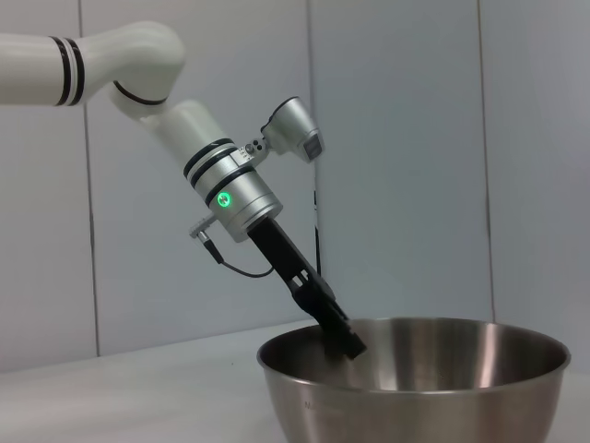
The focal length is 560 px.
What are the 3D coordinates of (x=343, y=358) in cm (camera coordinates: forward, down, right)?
(50.2, 12.2, 3.8)

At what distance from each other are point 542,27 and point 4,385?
765mm

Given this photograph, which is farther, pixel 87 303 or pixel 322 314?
pixel 87 303

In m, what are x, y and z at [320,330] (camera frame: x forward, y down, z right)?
(0.504, 0.097, 0.017)

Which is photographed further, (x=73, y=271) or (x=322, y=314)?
(x=73, y=271)

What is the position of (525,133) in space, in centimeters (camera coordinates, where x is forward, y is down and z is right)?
(66.0, -10.5, 26.3)

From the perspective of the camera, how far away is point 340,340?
1.620ft

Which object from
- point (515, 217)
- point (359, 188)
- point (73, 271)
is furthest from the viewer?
point (359, 188)

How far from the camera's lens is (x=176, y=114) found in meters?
0.509

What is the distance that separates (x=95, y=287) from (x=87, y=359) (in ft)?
0.340

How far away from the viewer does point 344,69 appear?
3.105 ft

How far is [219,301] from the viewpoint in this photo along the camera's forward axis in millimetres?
942

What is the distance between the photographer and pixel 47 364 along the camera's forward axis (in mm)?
790

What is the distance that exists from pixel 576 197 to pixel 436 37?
294mm

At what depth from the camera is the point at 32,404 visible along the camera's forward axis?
61.2cm

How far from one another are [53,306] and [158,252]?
167 mm

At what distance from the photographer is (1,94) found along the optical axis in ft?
1.311

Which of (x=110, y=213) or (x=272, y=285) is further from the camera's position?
(x=272, y=285)

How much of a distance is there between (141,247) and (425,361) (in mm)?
521

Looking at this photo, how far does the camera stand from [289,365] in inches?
18.30

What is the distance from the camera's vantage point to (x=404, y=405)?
1.007ft

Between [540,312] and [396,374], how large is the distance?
10.06 inches

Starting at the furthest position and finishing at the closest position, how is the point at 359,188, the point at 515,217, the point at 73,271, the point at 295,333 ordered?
the point at 359,188, the point at 73,271, the point at 515,217, the point at 295,333
